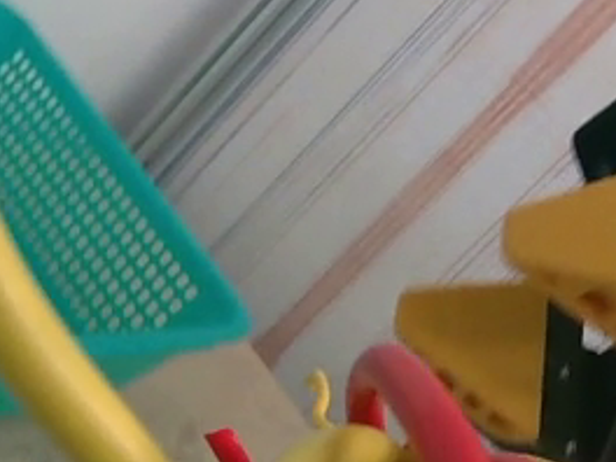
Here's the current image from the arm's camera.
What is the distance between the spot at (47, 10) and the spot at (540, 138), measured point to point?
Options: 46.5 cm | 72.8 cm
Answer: 46.5 cm
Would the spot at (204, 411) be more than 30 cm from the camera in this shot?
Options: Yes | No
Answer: Yes
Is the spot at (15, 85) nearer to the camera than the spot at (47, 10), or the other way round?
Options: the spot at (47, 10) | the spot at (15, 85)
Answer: the spot at (15, 85)
